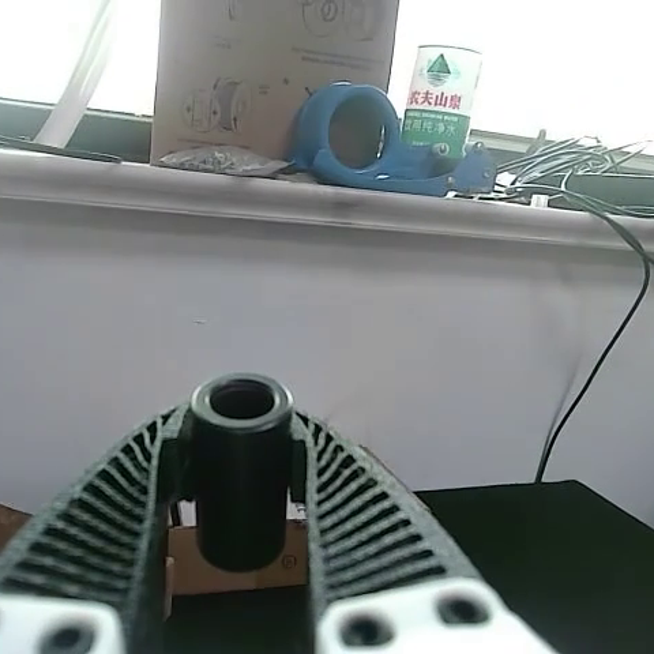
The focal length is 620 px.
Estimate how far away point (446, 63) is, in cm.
46.0
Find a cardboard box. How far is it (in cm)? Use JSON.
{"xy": [241, 61], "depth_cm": 50.2}
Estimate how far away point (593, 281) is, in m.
0.597
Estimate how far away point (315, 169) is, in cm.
48.7
